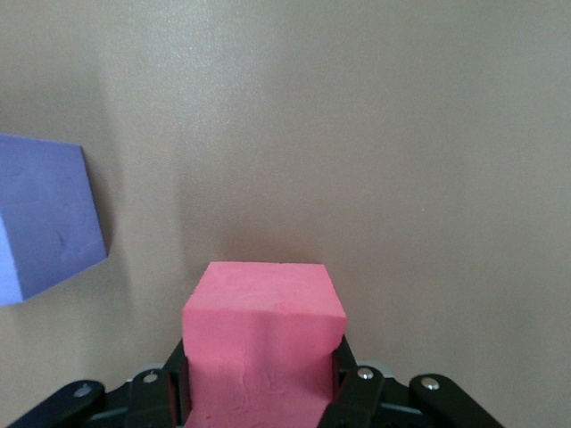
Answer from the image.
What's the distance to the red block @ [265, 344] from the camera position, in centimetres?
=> 12.0 cm.
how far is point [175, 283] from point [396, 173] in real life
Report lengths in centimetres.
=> 12.9 cm.
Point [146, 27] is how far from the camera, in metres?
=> 0.164 m.
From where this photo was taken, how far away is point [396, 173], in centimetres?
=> 17.8 cm.
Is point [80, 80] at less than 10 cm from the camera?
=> No.
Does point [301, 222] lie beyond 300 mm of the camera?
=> No.
